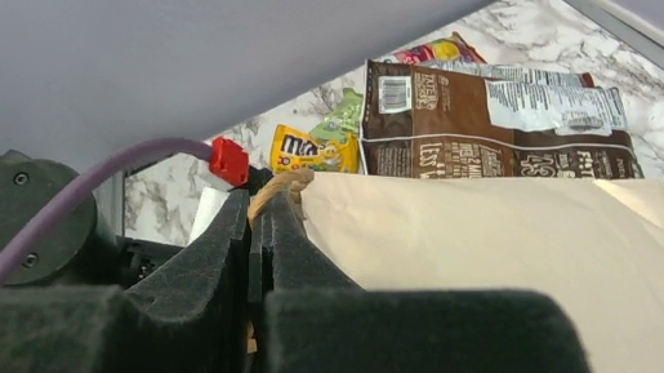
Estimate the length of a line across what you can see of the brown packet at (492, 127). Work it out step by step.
Real size ≈ 24.4 cm
Edges: (363, 117), (629, 138)
Apparent size = √((629 - 363)² + (138 - 117)²) = 267 px
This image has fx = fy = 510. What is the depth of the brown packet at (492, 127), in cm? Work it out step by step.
Distance from the camera = focal length · real size / apparent size = 510 · 24.4 / 267 = 46.6 cm
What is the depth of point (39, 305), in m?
0.03
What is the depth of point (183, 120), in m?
0.81
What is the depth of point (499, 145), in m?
0.48
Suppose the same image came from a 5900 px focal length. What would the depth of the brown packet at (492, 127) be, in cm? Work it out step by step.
Distance from the camera = focal length · real size / apparent size = 5900 · 24.4 / 267 = 539.2 cm
